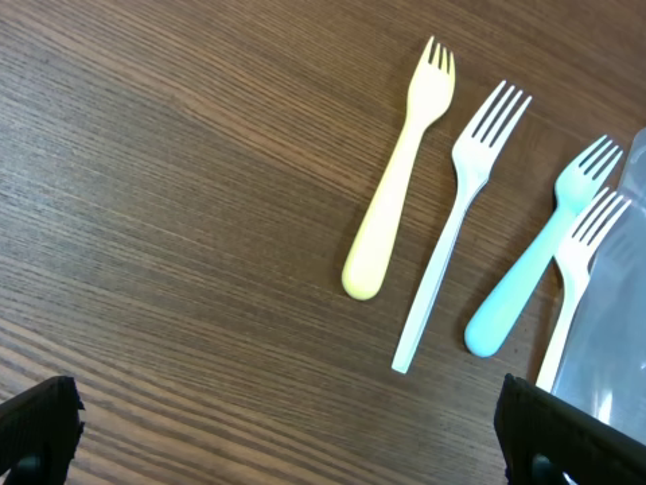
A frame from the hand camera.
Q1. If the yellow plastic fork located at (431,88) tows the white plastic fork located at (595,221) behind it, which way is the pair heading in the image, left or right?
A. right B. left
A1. B

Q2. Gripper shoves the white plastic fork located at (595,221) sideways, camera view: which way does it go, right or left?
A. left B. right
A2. B

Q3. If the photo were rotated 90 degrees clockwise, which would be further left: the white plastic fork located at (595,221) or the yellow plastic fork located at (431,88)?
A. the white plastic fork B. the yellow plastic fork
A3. A

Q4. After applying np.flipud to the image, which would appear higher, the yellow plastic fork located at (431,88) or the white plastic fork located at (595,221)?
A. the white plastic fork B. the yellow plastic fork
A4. A

